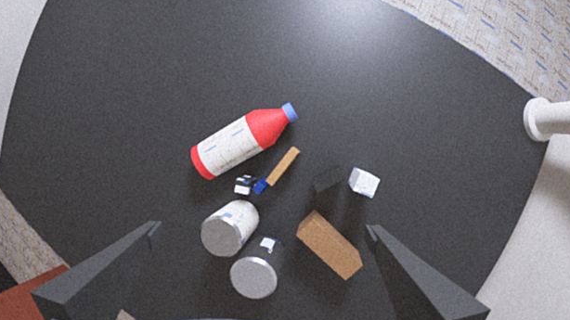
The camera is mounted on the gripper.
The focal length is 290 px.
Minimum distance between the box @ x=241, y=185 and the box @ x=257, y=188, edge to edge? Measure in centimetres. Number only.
0.8
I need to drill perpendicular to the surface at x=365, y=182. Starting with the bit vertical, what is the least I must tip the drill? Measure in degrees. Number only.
0
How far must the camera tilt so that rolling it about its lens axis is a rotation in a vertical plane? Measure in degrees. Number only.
82
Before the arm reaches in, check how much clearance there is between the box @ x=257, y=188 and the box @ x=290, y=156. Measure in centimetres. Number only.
0.5
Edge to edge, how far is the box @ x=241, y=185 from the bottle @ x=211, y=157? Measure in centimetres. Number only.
2.2
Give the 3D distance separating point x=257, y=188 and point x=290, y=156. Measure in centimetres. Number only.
7.2
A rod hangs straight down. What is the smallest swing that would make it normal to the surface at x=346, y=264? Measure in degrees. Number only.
0
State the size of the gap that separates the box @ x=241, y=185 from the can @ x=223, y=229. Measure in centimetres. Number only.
2.4
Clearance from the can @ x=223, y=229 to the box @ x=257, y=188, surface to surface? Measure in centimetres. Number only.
3.8
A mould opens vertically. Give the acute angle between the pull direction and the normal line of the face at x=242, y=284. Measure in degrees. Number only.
0
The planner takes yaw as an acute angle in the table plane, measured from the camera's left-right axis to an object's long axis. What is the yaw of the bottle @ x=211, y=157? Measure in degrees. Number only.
29
